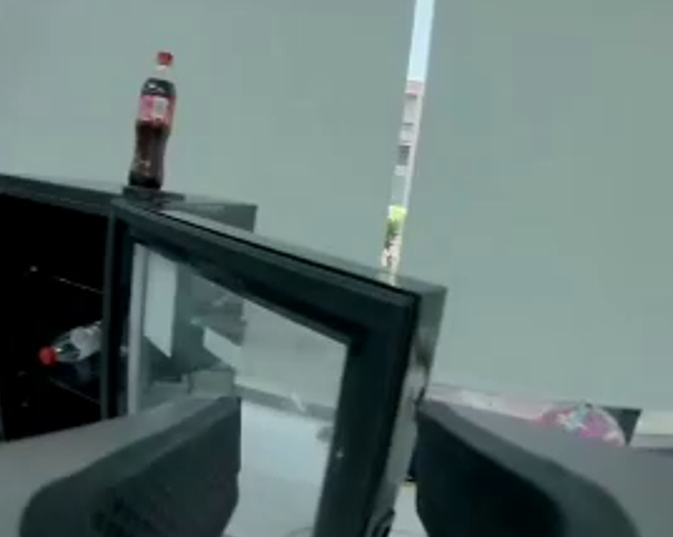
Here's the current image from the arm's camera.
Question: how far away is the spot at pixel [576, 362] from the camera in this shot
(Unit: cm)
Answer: around 98.8cm

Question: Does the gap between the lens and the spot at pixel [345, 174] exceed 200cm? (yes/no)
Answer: no

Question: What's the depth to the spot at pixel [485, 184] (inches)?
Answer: around 36.8in

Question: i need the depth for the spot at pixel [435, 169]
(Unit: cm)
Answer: around 94.7cm

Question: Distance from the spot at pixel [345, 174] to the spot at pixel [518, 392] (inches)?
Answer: around 31.1in

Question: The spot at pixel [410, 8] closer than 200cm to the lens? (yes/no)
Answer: yes

